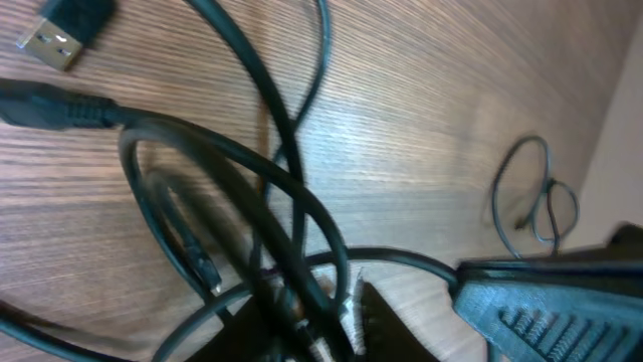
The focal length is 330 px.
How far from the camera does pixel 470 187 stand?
34.4cm

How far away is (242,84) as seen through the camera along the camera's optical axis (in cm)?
15.9

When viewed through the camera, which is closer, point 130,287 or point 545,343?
point 545,343

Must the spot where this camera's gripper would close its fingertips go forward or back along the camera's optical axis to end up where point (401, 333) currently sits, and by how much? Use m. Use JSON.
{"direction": "back", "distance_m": 0.034}

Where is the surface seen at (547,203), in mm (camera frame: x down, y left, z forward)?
(36, -373, 537)

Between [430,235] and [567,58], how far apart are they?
1.095 feet

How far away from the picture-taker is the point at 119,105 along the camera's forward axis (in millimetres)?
128

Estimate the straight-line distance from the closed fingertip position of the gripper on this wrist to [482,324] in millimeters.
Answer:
66

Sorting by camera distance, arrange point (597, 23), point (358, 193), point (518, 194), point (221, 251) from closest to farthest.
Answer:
1. point (221, 251)
2. point (358, 193)
3. point (518, 194)
4. point (597, 23)

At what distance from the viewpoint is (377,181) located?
0.242 meters

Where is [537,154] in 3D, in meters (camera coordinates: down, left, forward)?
(-0.038, -0.298, 0.449)

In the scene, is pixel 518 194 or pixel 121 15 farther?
pixel 518 194

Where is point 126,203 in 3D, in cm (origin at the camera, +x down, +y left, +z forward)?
(0.9, 8.4, 13.9)

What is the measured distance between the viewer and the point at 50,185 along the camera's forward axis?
0.397 feet

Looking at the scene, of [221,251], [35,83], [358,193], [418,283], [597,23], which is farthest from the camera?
[597,23]

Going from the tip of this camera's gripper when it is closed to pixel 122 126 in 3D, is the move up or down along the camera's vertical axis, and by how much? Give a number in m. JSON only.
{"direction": "up", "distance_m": 0.056}

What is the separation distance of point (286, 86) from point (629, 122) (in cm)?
76.9

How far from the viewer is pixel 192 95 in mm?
145

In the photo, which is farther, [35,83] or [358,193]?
[358,193]

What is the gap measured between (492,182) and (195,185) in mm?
343

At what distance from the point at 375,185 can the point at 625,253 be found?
5.80 inches

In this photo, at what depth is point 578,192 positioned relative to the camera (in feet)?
2.180

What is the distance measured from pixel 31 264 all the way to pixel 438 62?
271 mm

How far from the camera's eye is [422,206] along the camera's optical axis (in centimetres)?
29.2

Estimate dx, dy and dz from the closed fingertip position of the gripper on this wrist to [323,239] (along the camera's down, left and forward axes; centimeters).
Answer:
(0.6, -0.1, 12.6)

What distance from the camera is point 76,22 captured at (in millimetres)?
114
